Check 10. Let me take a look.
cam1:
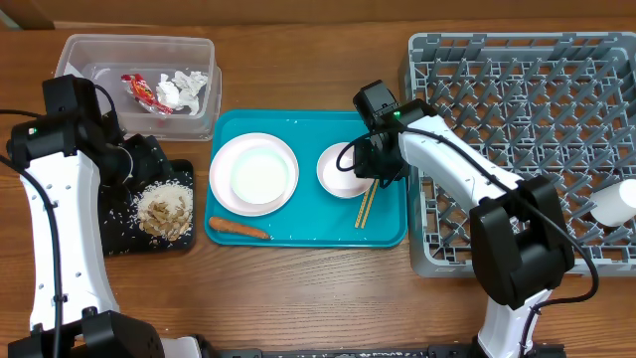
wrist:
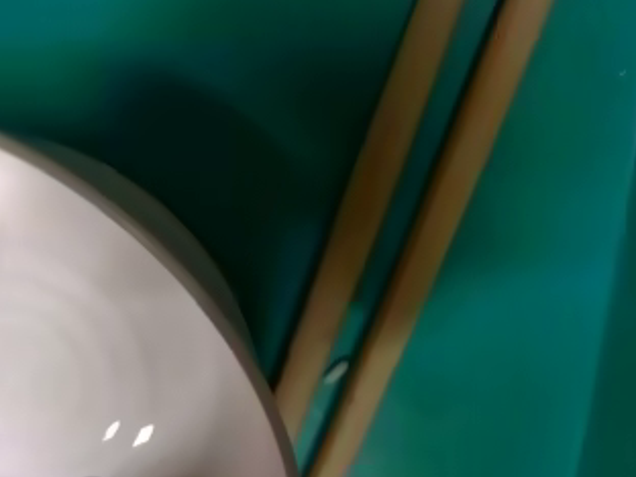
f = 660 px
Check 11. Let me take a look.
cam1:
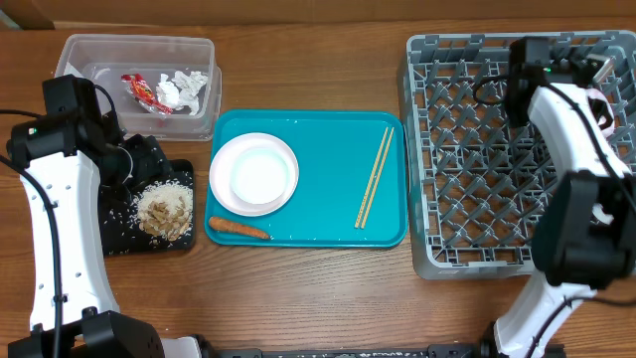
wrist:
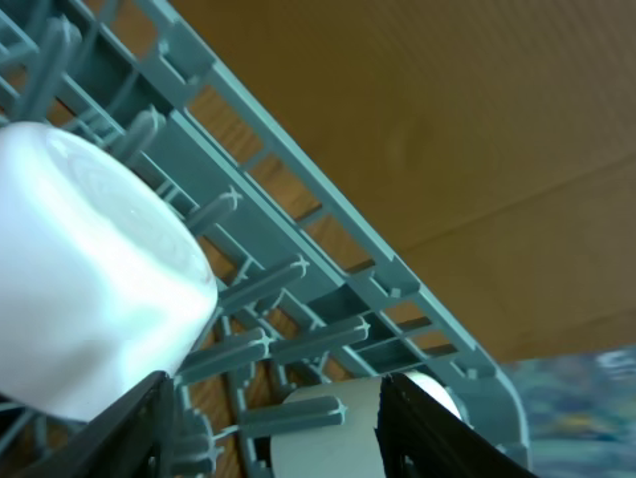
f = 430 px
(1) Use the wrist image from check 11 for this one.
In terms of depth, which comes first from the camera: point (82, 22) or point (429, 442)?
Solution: It looks like point (429, 442) is nearer.
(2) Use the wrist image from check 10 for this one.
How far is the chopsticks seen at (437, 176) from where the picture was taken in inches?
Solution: Depth: 4.6 inches.
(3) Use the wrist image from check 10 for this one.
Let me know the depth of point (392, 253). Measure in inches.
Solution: Roughly 4.8 inches.
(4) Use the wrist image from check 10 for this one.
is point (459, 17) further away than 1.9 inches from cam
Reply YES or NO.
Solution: YES
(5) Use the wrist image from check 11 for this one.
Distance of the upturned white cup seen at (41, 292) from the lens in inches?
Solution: Approximately 4.4 inches.
